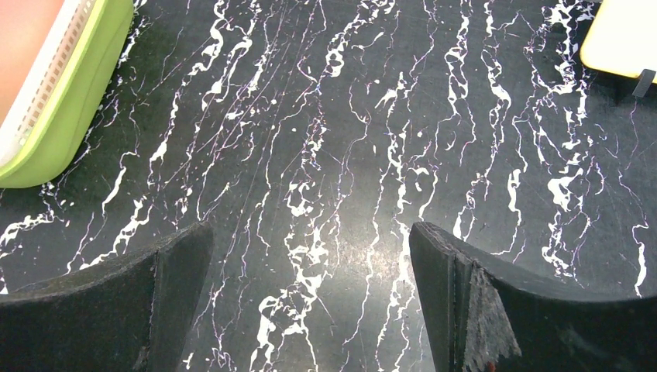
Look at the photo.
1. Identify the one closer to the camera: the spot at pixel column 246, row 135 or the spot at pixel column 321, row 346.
spot at pixel column 321, row 346
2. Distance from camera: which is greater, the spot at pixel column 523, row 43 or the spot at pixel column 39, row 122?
spot at pixel column 523, row 43
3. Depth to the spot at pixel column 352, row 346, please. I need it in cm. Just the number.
34.7
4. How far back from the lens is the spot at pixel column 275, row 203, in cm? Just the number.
39.4
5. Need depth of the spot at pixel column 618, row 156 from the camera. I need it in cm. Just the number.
39.8
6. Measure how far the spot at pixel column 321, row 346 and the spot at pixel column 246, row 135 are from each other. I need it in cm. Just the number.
25.9
